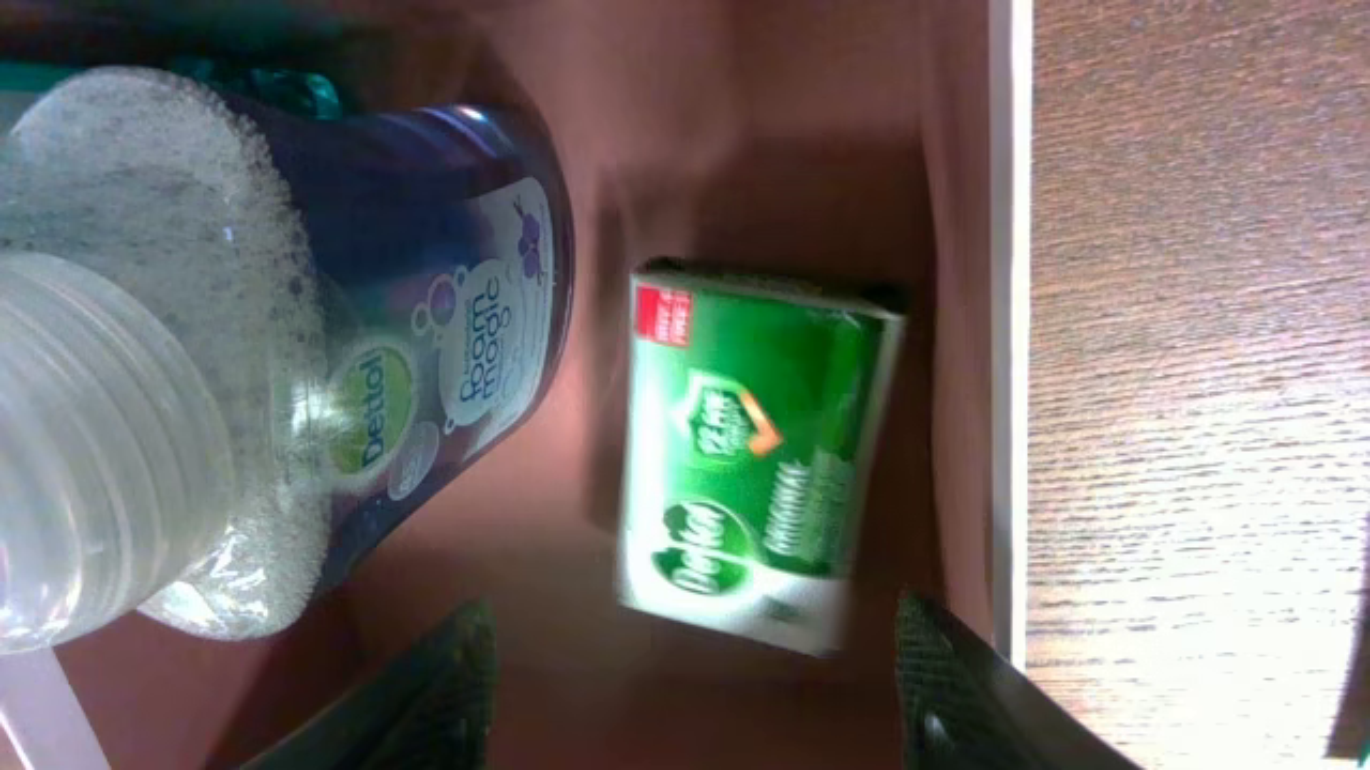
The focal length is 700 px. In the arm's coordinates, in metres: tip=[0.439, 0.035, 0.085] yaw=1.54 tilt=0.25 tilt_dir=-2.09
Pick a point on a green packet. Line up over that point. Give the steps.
Green packet: pixel (763, 351)
Spot straight below the gripper: (738, 471)
Offset right in the picture ~ 0.004 m
Offset up in the picture ~ 0.026 m
Picture right, in the arm's axes = (cos(yaw), sin(yaw)) = (cos(1.54), sin(1.54)) = (0.031, 1.000)
Picture up, in the arm's axes = (-sin(yaw), cos(yaw)) = (-1.000, 0.031)
Move = offset right * picture right + offset up * picture up = 0.004 * (0.031, 1.000) + 0.026 * (-1.000, 0.031) = (-0.026, 0.005) m
Goal = tip + move = (0.439, 0.035) + (-0.026, 0.005) = (0.413, 0.040) m
Length of the move = sqrt((-0.026)**2 + 0.005**2) = 0.026 m
Lined up before moving (within 0.02 m)? 0.026 >= 0.02, so no
